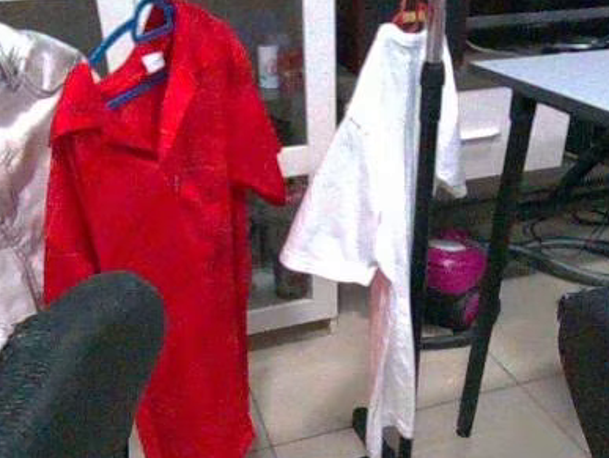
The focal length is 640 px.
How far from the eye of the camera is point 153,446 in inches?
30.21

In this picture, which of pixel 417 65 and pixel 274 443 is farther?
pixel 274 443

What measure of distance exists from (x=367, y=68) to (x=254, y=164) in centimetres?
23.4

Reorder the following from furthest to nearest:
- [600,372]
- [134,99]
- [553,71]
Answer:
[553,71], [134,99], [600,372]

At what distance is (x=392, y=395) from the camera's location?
92.7cm

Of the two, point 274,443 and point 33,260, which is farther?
point 274,443

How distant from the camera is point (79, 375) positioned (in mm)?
72

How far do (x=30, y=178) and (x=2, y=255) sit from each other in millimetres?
89

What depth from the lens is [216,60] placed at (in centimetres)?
76.9

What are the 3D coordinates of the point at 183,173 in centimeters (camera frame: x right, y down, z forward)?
(-13.7, -6.2, 73.9)

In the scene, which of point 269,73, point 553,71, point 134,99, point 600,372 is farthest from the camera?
point 269,73

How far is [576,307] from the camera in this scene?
95mm

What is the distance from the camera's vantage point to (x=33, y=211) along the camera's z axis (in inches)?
28.04

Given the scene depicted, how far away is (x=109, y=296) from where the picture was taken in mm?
86

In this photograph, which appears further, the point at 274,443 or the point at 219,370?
the point at 274,443

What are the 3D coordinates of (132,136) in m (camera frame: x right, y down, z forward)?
(-0.169, -0.092, 0.645)

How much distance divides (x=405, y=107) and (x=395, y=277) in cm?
21.3

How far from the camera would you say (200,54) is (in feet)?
2.43

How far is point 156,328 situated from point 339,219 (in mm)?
629

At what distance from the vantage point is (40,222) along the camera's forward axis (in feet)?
2.37

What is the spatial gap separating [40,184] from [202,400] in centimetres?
33.0

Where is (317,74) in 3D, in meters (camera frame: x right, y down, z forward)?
(0.024, -0.288, 1.222)
